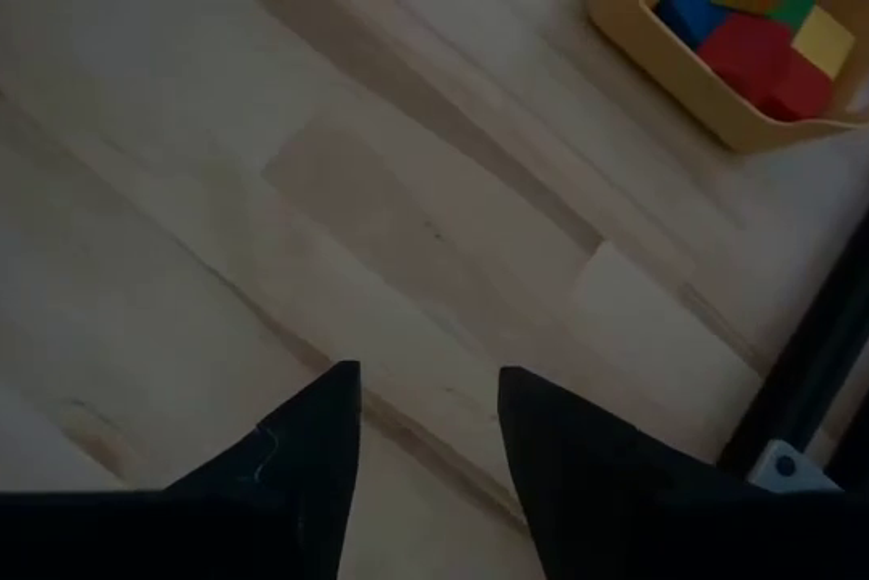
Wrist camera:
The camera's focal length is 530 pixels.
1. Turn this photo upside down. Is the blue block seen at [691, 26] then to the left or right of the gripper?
left
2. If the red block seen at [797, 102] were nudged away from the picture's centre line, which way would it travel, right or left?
right
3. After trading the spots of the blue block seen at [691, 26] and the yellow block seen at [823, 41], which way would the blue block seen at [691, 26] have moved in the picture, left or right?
right
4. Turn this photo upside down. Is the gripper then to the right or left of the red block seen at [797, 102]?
right
